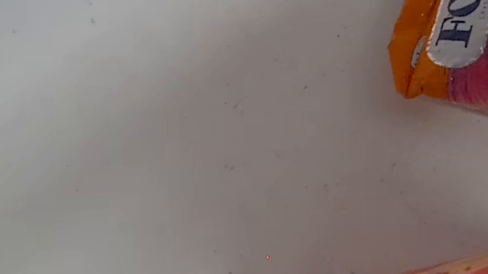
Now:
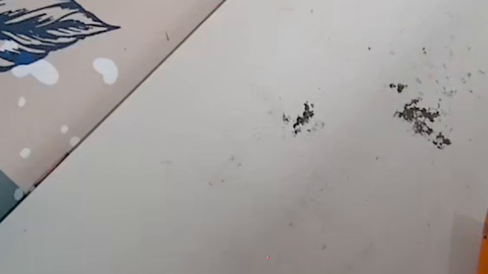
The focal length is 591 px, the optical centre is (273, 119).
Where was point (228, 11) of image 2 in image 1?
out of view
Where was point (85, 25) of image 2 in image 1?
out of view
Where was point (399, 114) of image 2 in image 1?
out of view
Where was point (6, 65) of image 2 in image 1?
out of view
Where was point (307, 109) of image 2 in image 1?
out of view
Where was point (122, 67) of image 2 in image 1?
out of view
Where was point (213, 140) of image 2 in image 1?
out of view
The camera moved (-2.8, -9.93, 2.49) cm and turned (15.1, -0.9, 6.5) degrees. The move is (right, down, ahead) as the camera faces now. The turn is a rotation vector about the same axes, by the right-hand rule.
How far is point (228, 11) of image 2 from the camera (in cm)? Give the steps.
Same point in image 1: out of view, so can't triangulate
Estimated depth ≈ 54.7 cm
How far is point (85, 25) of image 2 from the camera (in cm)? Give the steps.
Same point in image 1: out of view, so can't triangulate
Estimated depth ≈ 47.6 cm
